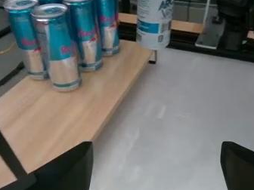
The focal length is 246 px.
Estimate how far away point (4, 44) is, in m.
2.508
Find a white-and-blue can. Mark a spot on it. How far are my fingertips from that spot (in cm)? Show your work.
Where the fingertips would meet: pixel (155, 151), depth ≈ 11.0 cm
White-and-blue can: pixel (153, 8), depth ≈ 36.4 cm
Ahead = object depth − fingertip depth = 36.4 − 11.0 = 25.4 cm
Right of the fingertips ≈ 2.1 cm
Down from the fingertips ≈ -16.9 cm
Straight-line distance = √(ahead² + right² + down²) = √(25.4² + 2.1² + (-16.9)²) = 30.6 cm
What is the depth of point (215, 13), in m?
0.706
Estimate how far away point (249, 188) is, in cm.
8.3
